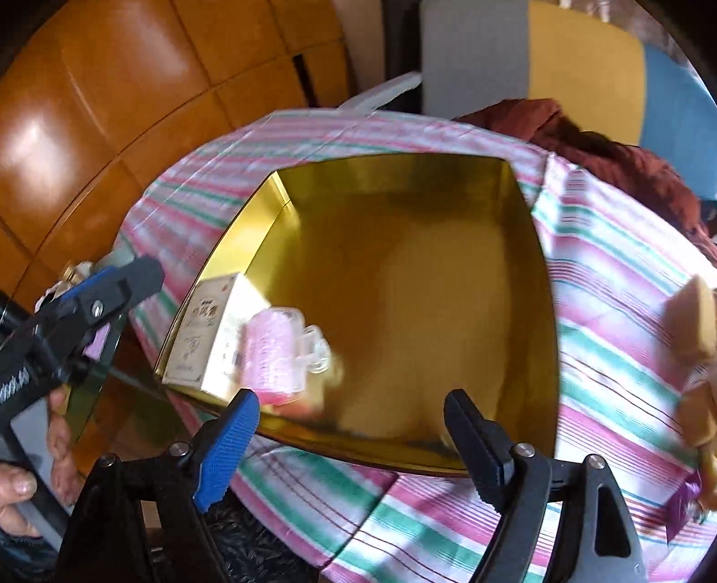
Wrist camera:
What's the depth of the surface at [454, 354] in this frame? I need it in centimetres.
18.6 cm
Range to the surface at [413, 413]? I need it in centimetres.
16.8 cm
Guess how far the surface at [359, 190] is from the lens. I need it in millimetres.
314 mm
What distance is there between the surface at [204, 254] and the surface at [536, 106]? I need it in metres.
0.633 m
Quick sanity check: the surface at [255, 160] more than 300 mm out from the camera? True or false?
true
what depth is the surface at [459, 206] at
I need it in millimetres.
270 mm
